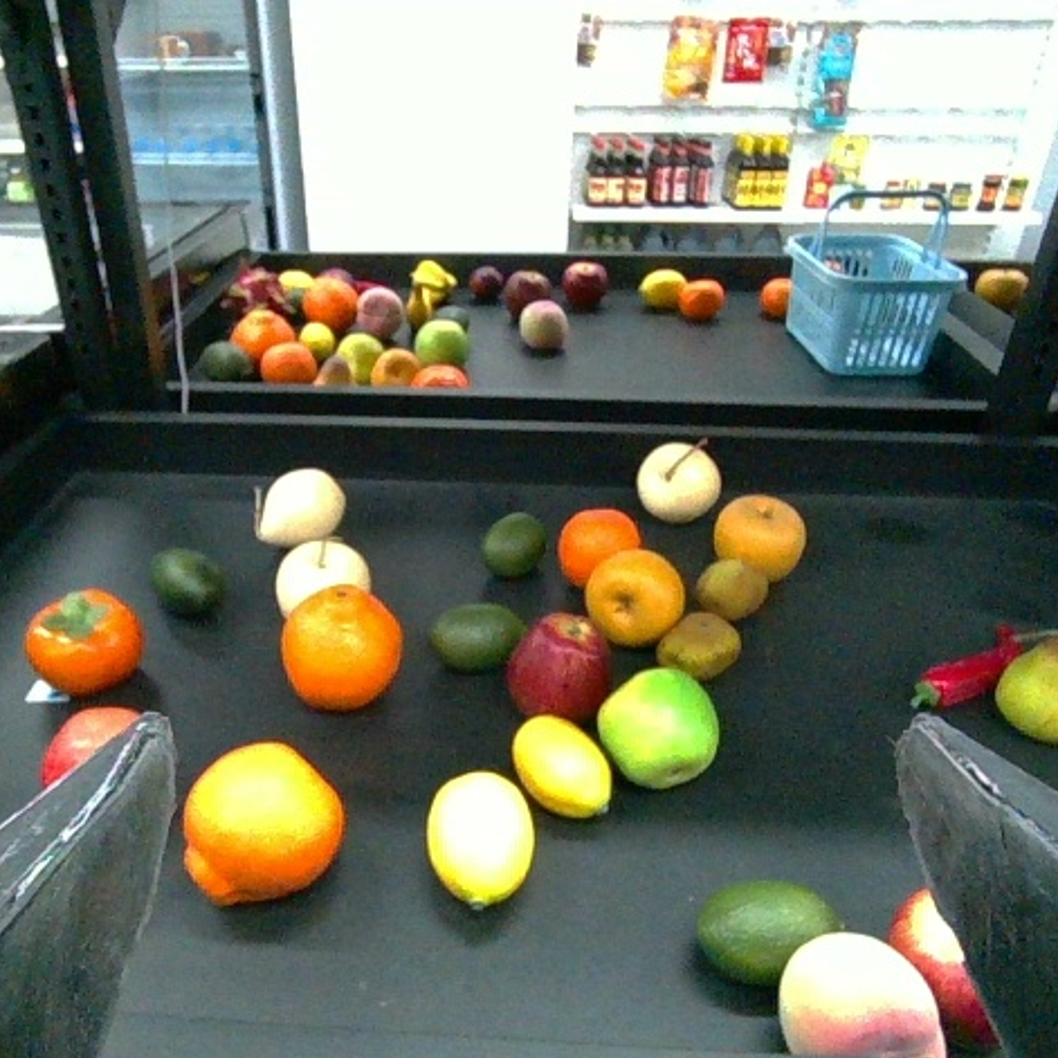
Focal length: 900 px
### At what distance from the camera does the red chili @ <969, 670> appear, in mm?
725 millimeters

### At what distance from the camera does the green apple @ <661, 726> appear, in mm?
618 millimeters

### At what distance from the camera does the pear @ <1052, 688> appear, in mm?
666 millimeters

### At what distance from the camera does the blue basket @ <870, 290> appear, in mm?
1362 millimeters

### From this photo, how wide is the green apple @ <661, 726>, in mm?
83 millimeters

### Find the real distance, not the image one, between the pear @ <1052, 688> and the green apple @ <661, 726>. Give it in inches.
12.2 inches

